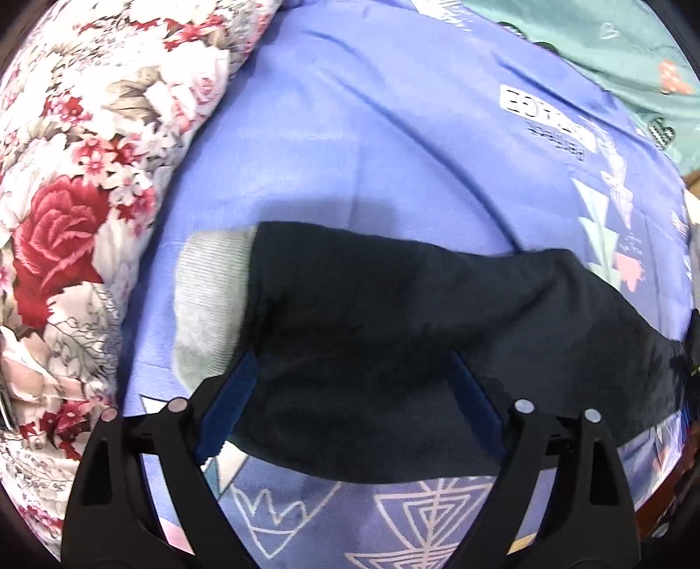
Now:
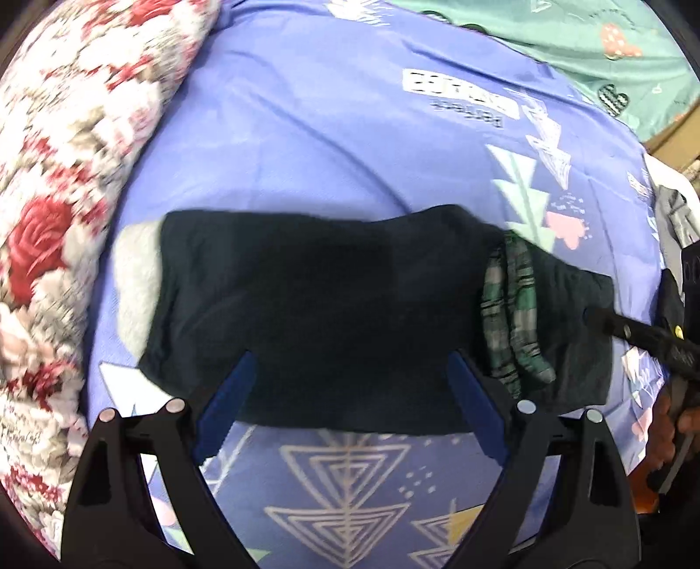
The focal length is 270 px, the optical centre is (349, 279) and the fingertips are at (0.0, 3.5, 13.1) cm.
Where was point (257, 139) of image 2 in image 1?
[354, 138]
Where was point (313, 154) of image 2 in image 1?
[419, 165]
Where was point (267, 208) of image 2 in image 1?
[374, 226]
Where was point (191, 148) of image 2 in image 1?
[266, 137]
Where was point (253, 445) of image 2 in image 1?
[342, 498]
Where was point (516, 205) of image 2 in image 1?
[595, 246]
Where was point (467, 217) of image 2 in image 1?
[577, 265]
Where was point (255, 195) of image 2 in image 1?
[357, 206]
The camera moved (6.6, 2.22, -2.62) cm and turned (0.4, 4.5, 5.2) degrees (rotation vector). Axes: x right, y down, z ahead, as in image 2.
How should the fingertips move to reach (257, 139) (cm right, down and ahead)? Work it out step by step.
Same point in image 1: (354, 138)
Lens distortion: too large to triangulate
Depth by eye ≈ 22.1 cm
Right of the camera ≈ -8.8 cm
Down from the camera ≈ -13.3 cm
From the fingertips = (right, down, depth) − fingertips = (-8.8, -13.3, 22.1) − (0.0, 3.5, 13.1) = (-8.8, -16.8, 9.0) cm
Between the fingers? no
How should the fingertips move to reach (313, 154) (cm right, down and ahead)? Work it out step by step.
Same point in image 1: (419, 165)
Lens distortion: too large to triangulate
Depth by eye ≈ 22.6 cm
Right of the camera ≈ -3.3 cm
Down from the camera ≈ -11.4 cm
From the fingertips = (right, down, depth) − fingertips = (-3.3, -11.4, 22.6) − (0.0, 3.5, 13.1) = (-3.3, -14.9, 9.5) cm
Between the fingers? no
